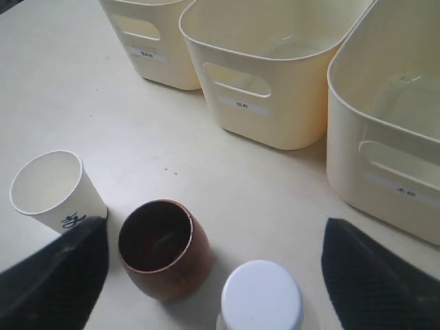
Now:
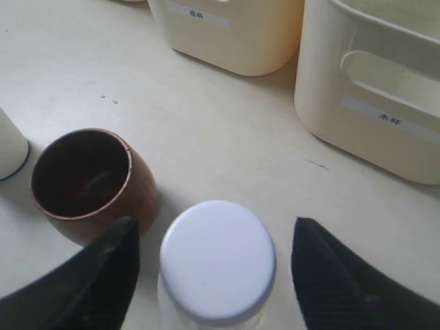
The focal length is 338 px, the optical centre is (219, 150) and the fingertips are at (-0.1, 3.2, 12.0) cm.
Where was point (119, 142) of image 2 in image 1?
[182, 211]
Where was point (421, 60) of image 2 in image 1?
[419, 150]
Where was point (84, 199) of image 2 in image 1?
[153, 257]
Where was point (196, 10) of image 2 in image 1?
[242, 102]
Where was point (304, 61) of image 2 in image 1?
[329, 144]
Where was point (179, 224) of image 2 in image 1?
[232, 279]
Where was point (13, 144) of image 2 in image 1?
[98, 210]
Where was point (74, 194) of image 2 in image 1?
[145, 252]
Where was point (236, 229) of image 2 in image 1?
[274, 280]
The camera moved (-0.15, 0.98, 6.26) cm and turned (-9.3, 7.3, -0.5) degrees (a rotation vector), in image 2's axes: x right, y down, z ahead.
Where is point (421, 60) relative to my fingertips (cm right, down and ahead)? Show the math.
Match in image 1: (419, 150)
Lens distortion: small
Without the rotation = (419, 150) rotated by (9.3, -7.3, 0.5) degrees = (367, 98)
Disparity in x = 367 − 421 = -54 px
Pixels from centre = 367 − 219 = 148 px
Depth = (focal length × move right − pixels from centre × move ahead) ÷ disparity = (338 × (-0.15) − 148 × 6.26) ÷ (-54) = (-50.7 − 926.48) ÷ (-54) = -977.18 ÷ (-54) = 18.1 cm
Right of the camera = (x − centre x) × depth ÷ focal length = (421 − 219) × 18.1 ÷ 338 = 10.8 cm
Down from the camera = (y − centre y) × depth ÷ focal length = (60 − 150) × 18.1 ÷ 338 = -4.8 cm
Offset = (right, down, depth) − fingertips = (10.8, -4.8, 18.1) − (-0.1, 3.2, 12.0) = (10.9, -8.0, 6.1) cm
Between the fingers? no
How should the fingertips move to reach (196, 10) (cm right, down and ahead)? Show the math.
Match in image 1: (242, 102)
Lens distortion: small
Without the rotation = (242, 102) rotated by (9.3, -7.3, 0.5) degrees = (200, 44)
Disparity in y = 44 − 10 = 34 px
Pixels from centre = 44 − 150 = -106 px
Depth = (focal length × move down − pixels from centre × move ahead) ÷ disparity = (338 × 0.98 − (-106) × 6.26) ÷ 34 = (331.24 − (-663.56)) ÷ 34 = 994.8 ÷ 34 = 29.3 cm
Right of the camera = (x − centre x) × depth ÷ focal length = (196 − 219) × 29.3 ÷ 338 = -2.0 cm
Down from the camera = (y − centre y) × depth ÷ focal length = (10 − 150) × 29.3 ÷ 338 = -12.1 cm
Offset = (right, down, depth) − fingertips = (-2.0, -12.1, 29.3) − (-0.1, 3.2, 12.0) = (-1.9, -15.3, 17.3) cm
Between the fingers? no
